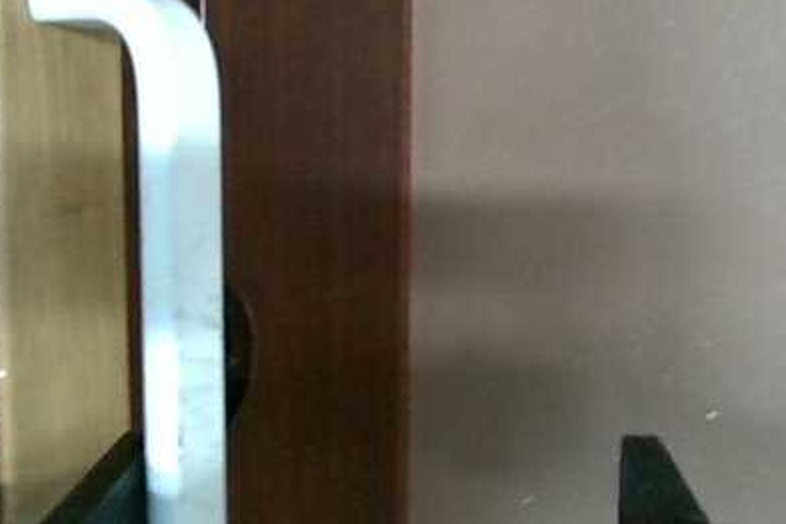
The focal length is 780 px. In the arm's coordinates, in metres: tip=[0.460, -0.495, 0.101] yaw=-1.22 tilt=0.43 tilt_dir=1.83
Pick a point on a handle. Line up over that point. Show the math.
Handle: pixel (183, 353)
Going straight down, the gripper lands at: (545, 348)
Gap right in the image ≈ -0.014 m
Gap up in the image ≈ 0.036 m
Image right, in the arm's axes = (cos(yaw), sin(yaw)) = (cos(-1.22), sin(-1.22)) = (0.344, -0.939)
Image up, in the arm's axes = (-sin(yaw), cos(yaw)) = (0.939, 0.344)
Move = gap right × image right + gap up × image up = -0.014 × (0.344, -0.939) + 0.036 × (0.939, 0.344) = (0.029, 0.026) m
Goal = tip + move = (0.460, -0.495) + (0.029, 0.026) = (0.489, -0.469) m
Length of the move = √(0.029² + 0.026²) = 0.039 m
Lined up to begin with (within 0.02 m)? 0.039 ≥ 0.02, so no
